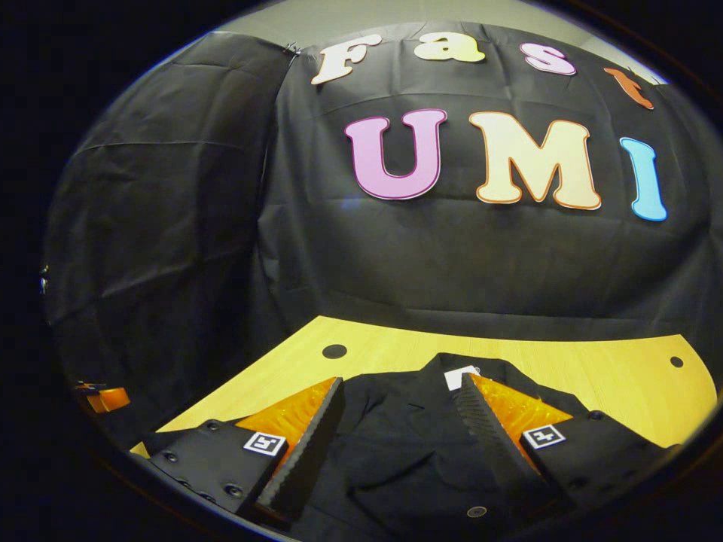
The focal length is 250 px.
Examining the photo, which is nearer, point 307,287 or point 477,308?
point 477,308

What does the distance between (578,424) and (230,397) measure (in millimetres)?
477

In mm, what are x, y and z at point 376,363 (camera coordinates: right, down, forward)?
(26, 195, 433)

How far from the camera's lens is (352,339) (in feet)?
1.753

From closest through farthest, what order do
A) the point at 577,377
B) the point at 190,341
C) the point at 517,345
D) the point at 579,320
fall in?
1. the point at 577,377
2. the point at 517,345
3. the point at 579,320
4. the point at 190,341

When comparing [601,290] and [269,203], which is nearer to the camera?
[601,290]

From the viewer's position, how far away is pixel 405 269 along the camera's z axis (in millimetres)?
716

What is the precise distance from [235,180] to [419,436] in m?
0.879

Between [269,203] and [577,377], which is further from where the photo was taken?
[269,203]

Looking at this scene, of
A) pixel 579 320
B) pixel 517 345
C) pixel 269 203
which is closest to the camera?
pixel 517 345

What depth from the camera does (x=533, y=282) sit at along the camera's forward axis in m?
0.560

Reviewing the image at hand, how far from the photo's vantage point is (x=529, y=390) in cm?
28.0

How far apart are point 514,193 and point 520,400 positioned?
0.617 metres

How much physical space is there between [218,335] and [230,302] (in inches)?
5.35

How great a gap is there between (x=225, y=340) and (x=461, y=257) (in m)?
0.816

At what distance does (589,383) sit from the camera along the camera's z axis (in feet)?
0.820

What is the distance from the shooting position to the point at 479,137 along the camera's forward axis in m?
0.521

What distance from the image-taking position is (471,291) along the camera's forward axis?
25.51 inches

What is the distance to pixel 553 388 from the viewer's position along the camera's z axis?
0.277 meters

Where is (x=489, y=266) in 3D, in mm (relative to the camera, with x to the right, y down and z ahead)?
(344, -22, 606)

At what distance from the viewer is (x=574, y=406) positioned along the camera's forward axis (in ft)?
0.688

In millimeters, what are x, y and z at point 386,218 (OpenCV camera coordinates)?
(70, -172, 697)

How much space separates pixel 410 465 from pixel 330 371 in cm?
25.1
